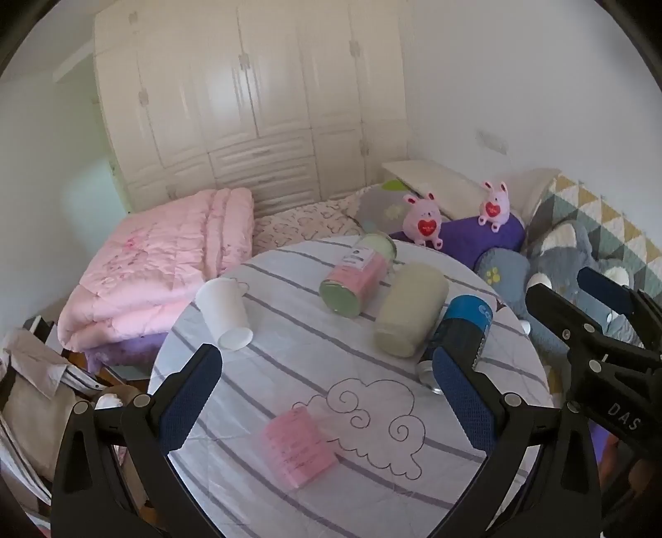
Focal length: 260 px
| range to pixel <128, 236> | 106.7 cm. |
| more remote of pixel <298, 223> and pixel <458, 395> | Pixel <298, 223>. |
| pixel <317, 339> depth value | 33.2 cm. |
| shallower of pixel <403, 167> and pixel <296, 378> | Pixel <296, 378>. |
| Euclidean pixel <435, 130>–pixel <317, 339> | 171.3 cm. |
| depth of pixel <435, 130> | 144.1 cm. |
